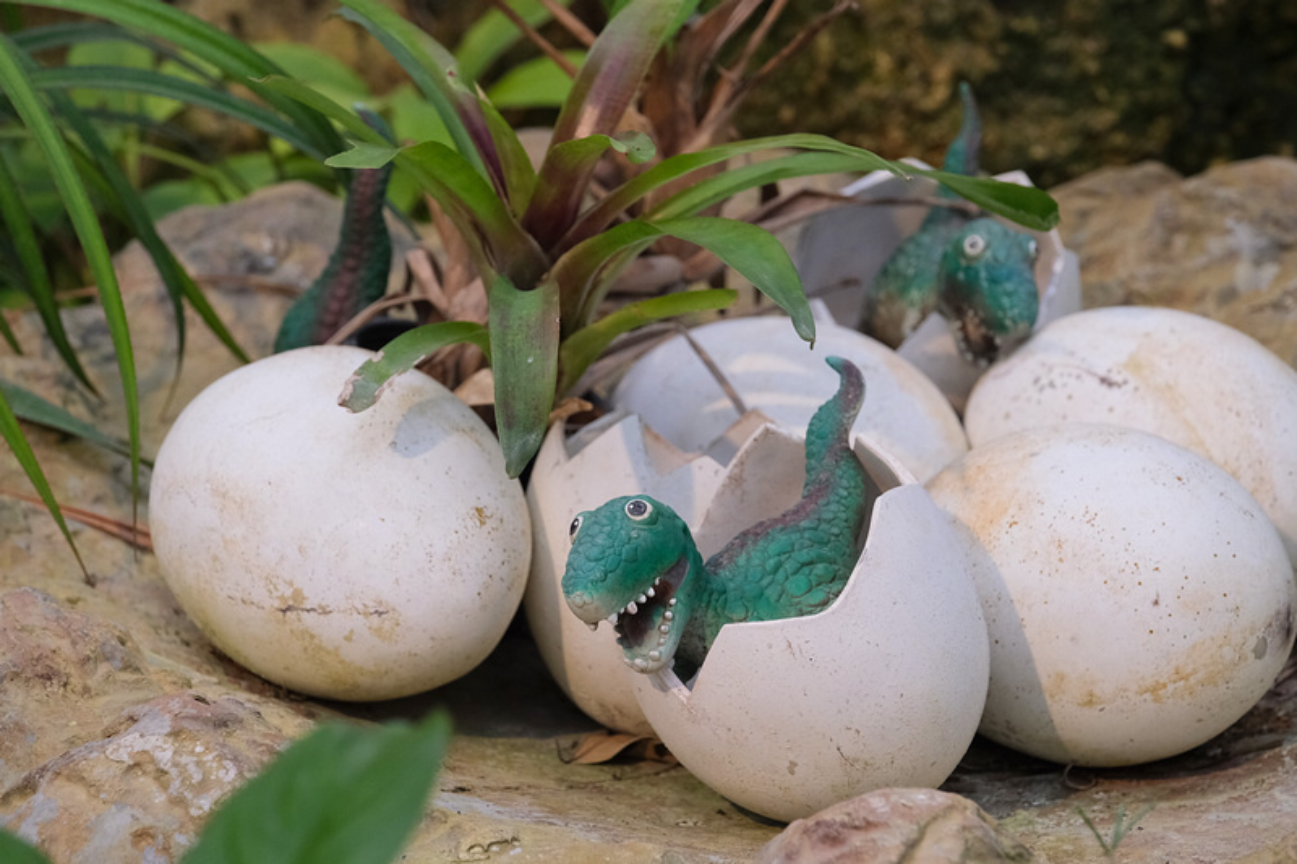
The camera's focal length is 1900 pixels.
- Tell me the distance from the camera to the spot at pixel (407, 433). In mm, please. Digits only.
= 800
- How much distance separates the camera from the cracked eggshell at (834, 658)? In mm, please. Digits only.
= 701
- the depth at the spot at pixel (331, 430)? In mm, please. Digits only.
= 793
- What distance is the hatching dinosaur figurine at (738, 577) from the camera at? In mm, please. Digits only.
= 750
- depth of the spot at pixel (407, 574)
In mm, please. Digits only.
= 775
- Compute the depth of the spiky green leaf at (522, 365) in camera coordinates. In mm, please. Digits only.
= 768
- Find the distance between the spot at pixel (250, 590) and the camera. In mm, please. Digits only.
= 779
